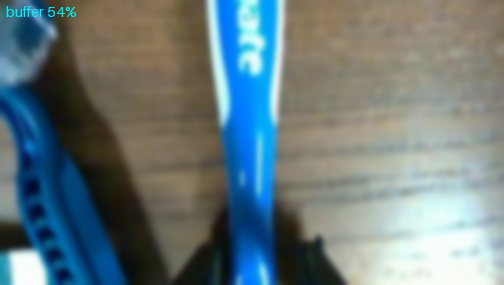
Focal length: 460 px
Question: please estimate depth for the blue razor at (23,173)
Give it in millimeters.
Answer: 83

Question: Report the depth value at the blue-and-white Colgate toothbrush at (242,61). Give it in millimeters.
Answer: 76

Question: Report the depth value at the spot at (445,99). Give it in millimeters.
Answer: 95

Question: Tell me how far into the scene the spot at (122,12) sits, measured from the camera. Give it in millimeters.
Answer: 85

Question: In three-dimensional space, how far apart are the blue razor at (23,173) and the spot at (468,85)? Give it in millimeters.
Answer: 89

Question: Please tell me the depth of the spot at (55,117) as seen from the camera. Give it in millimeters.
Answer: 90

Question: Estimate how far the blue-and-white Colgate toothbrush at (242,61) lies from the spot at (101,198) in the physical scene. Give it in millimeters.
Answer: 43

